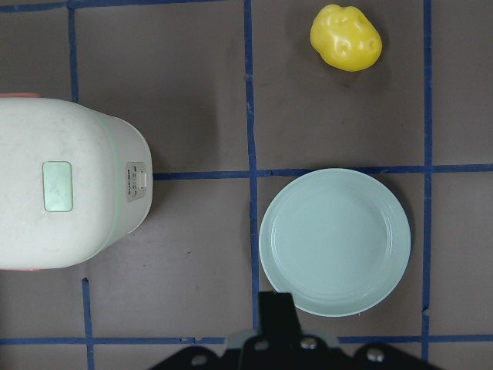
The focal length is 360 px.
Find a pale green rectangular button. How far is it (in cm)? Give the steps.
Location: (57, 173)
Endpoints: (56, 162), (59, 211)
Size in the image = √((59 − 56)² + (211 − 162)²) = 49 px
Real size ≈ 4.4 cm
Distance = focal length × real size ÷ size in the image = 360 × 4.4 ÷ 49 = 32.3 cm
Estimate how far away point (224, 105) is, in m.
0.493
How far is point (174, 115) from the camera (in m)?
0.497
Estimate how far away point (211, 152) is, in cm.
49.9
